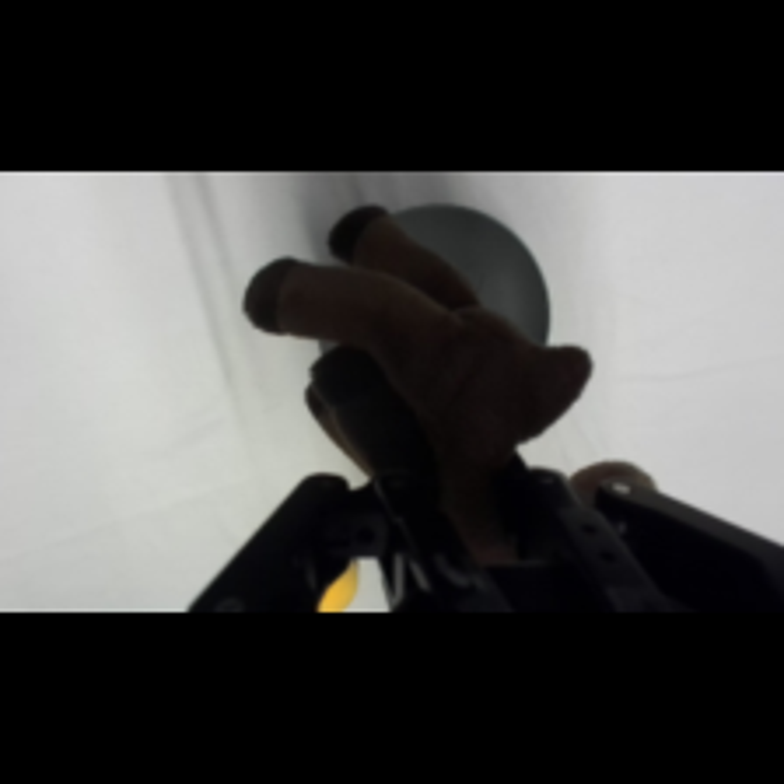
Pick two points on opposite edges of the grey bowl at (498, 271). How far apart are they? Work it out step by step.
Actual size ≈ 12.0 cm
Edge pixels: (431, 205), (548, 316)
Apparent size = √((548 − 431)² + (316 − 205)²) = 161 px
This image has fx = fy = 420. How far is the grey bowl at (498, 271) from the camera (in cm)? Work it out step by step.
Depth = focal length × actual size / apparent size = 420 × 12.0 / 161 = 31.3 cm
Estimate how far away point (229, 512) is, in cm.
41.2
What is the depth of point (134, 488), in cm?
39.9
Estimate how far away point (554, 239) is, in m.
0.367
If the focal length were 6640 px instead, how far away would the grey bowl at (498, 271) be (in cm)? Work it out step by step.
Depth = focal length × actual size / apparent size = 6640 × 12.0 / 161 = 494.9 cm
